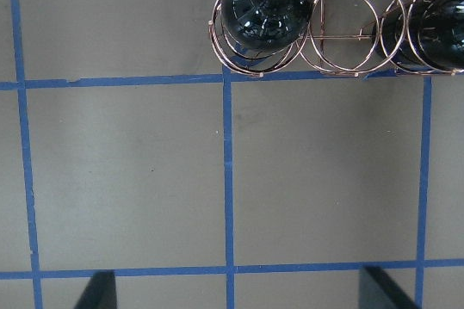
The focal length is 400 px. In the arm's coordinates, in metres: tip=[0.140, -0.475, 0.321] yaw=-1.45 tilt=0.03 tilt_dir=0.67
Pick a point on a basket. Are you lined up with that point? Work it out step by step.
Basket: pixel (341, 33)
Where the gripper would land: (220, 159)
Offset right in the image: about 0.144 m
Offset up in the image: about 0.148 m
Image right, in the arm's axes = (cos(yaw), sin(yaw)) = (cos(-1.45), sin(-1.45)) = (0.121, -0.993)
Image up, in the arm's axes = (-sin(yaw), cos(yaw)) = (0.993, 0.121)
Move = offset right * image right + offset up * image up = 0.144 * (0.121, -0.993) + 0.148 * (0.993, 0.121) = (0.164, -0.125) m
New position = tip + move = (0.140, -0.475) + (0.164, -0.125) = (0.304, -0.600) m
Length of the move = sqrt(0.164^2 + (-0.125)^2) = 0.206 m
Lined up (within 0.02 m)? 0.206 >= 0.02, so no
